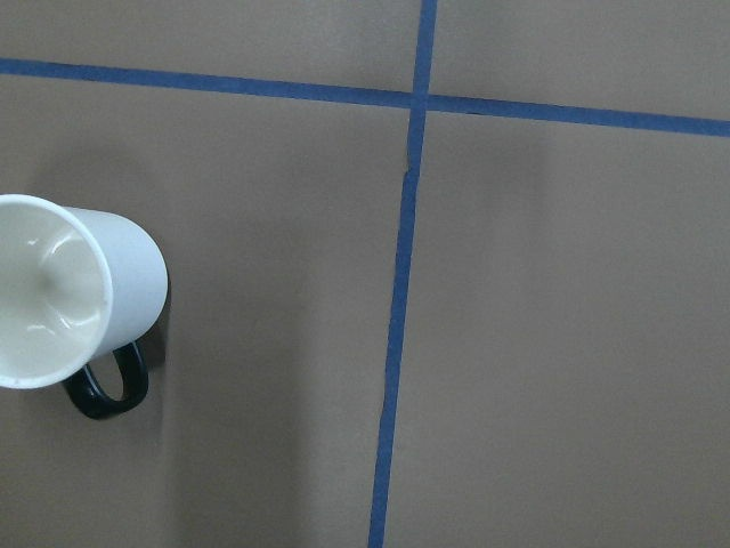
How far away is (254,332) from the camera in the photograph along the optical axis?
0.34 metres

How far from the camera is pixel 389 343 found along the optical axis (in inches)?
13.53

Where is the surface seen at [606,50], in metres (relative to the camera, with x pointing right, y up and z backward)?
(0.150, 0.139, -0.330)

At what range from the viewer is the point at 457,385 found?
345 mm

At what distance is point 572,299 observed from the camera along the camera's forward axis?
0.34 metres

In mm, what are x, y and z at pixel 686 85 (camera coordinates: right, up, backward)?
(201, 118, -331)

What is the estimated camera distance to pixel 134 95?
0.34m

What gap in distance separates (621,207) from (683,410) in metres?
0.14

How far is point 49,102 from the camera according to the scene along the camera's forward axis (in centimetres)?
33.7

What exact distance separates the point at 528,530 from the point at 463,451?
0.07 m

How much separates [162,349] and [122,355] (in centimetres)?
2.7

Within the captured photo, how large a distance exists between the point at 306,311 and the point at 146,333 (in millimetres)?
106

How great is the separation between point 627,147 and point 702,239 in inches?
2.99

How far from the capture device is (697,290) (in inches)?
13.35

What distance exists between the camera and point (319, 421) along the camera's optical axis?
0.35 m

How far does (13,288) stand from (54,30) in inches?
6.49

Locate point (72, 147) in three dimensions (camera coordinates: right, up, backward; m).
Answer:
(-0.189, 0.080, -0.339)

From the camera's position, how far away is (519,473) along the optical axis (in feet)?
1.14
